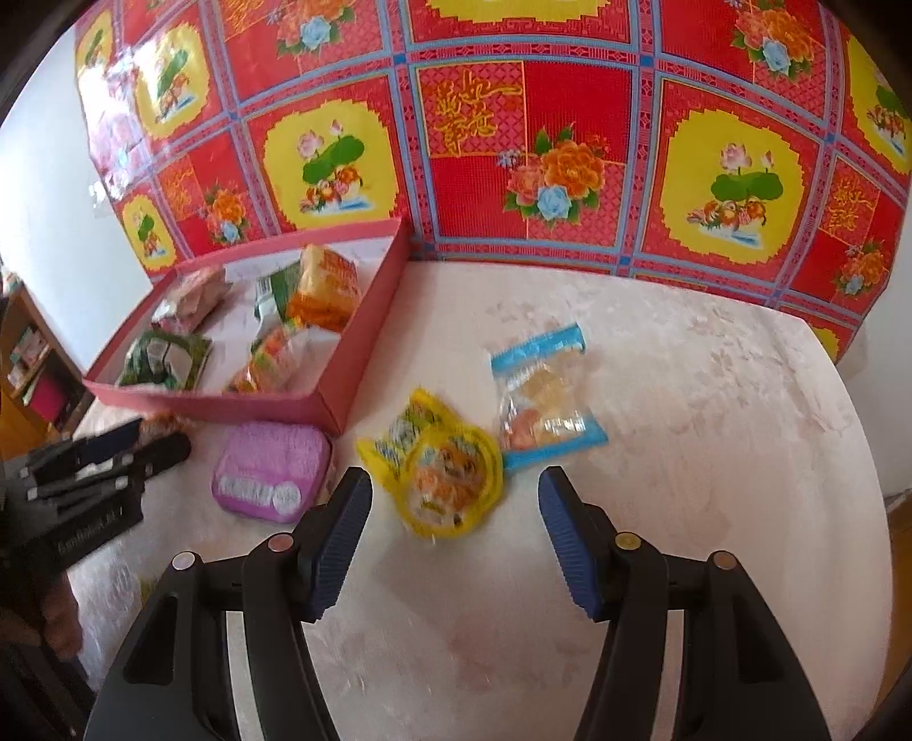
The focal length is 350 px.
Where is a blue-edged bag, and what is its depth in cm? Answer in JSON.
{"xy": [546, 423], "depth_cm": 13.6}
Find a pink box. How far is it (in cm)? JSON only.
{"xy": [318, 397], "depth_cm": 13.7}
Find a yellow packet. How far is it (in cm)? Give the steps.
Position in the image: (451, 479)
Edges: (411, 449), (485, 512)
Span in pixels = √((485 − 411)² + (512 − 449)²) = 97 px
True span ≈ 3.6 cm
Depth = focal length × true span ÷ span in pixels = 350 × 3.6 ÷ 97 = 13.0 cm
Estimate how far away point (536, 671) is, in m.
0.09
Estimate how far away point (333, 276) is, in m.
0.19
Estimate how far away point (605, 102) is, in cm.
14.2
